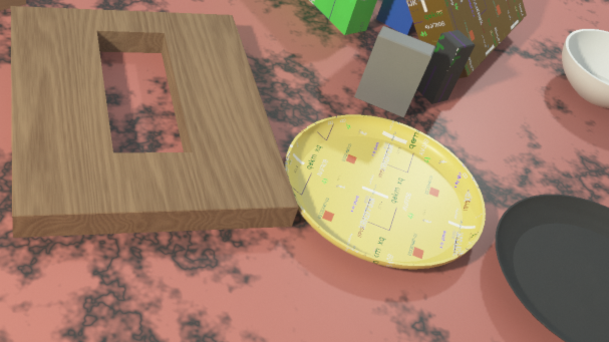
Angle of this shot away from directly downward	48°
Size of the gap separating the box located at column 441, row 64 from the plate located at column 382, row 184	0.054 metres
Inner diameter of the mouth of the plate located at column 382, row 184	0.129 metres
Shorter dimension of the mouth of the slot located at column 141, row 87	0.048 metres
